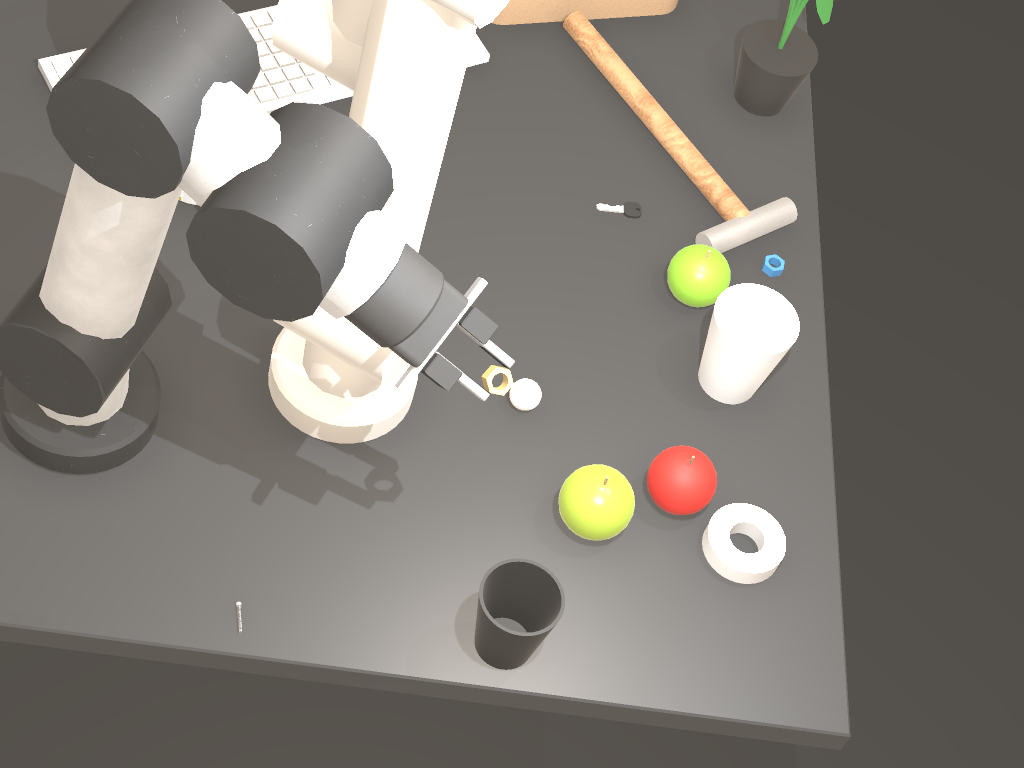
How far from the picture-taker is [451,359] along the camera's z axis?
5.872 feet

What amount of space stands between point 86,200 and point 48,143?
0.480 m

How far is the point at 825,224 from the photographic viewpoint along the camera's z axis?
3.287 metres

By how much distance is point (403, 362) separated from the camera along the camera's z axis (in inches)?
65.79

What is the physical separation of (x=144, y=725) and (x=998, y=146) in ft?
6.093

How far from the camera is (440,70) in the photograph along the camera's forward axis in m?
1.385

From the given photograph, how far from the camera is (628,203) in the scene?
1.938 m

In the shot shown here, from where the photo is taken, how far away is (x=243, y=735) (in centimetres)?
255.7

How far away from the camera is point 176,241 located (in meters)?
1.806

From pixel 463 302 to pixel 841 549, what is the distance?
1648 millimetres

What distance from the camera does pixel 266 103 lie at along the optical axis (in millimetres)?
1907

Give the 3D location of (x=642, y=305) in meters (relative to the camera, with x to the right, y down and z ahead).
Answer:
(0.125, -0.075, 1.871)

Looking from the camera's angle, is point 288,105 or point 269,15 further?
point 269,15

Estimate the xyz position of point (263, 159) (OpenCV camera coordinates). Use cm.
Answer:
(-16.5, -14.9, 129.8)

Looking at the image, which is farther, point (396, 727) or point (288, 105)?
point (396, 727)

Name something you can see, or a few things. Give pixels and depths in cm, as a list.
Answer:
- ball (525, 394): 175.0 cm

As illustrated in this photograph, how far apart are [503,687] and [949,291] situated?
1.849 metres

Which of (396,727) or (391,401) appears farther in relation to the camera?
(396,727)
